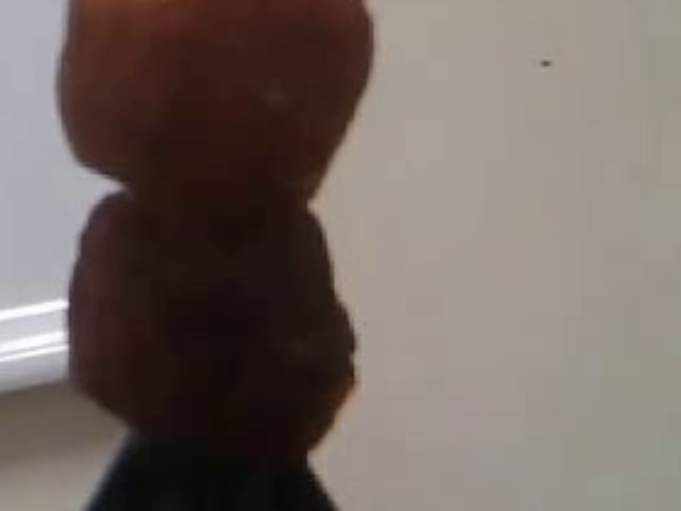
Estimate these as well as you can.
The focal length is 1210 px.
> Pixel (315, 57) nearer to the lens than pixel (529, 57)? Write 1 for yes and 0 for no.
1
> Is it more than 20 cm from the camera to pixel (372, 337)? Write 1 for yes and 0 for no.
1
> I'd like the distance from the camera to pixel (350, 472). I need it in cm. A rough figure will do.
26 cm
> Give me the depth of pixel (404, 84). I need it in cm. A rough figure will do.
29 cm
> Less than 40 cm from the camera: is that where pixel (362, 217) is? Write 1 for yes and 0 for no.
1
